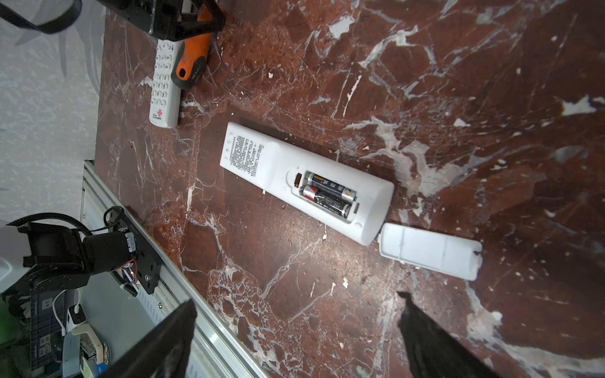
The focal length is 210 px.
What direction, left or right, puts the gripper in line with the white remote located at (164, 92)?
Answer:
I'm going with left.
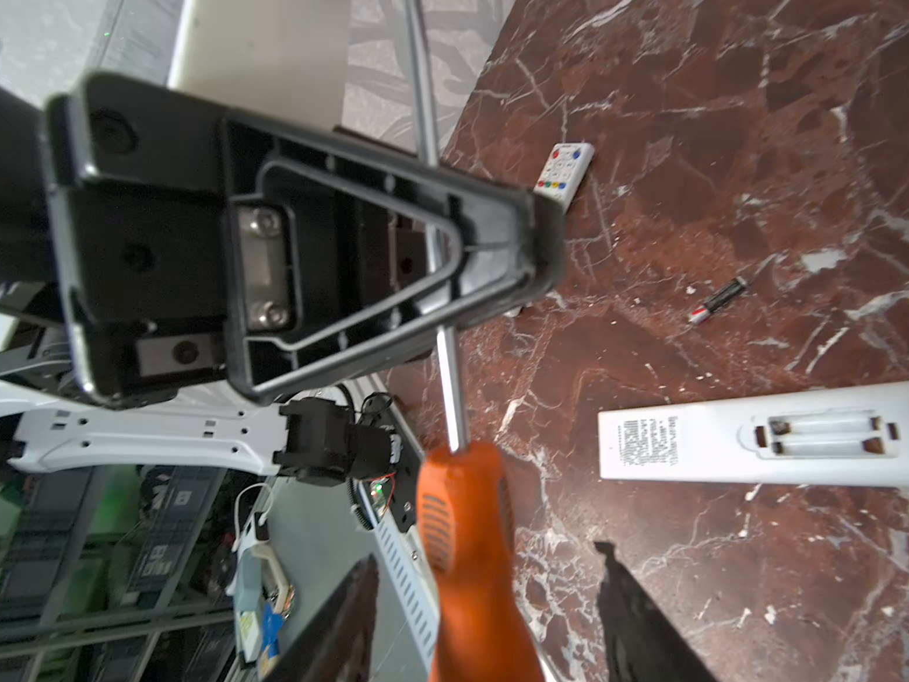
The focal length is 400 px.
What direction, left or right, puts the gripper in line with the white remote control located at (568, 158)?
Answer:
I'm going with right.
